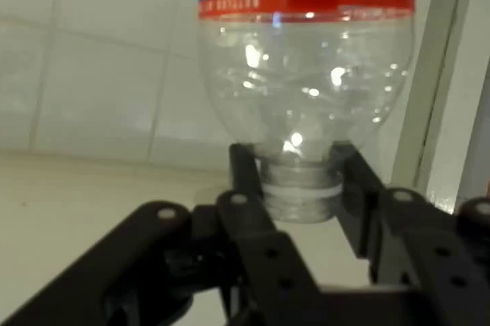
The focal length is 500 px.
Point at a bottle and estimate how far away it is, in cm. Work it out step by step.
Location: (307, 28)
Endpoints: (198, 43), (412, 43)
Span in the image = 412 − 198 = 214 px
Actual span ≈ 6.3 cm
Distance from the camera = focal length × actual span ÷ span in the image = 500 × 6.3 ÷ 214 = 14.7 cm
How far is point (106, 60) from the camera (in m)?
0.455
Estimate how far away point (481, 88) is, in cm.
67.1
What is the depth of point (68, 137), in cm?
45.1
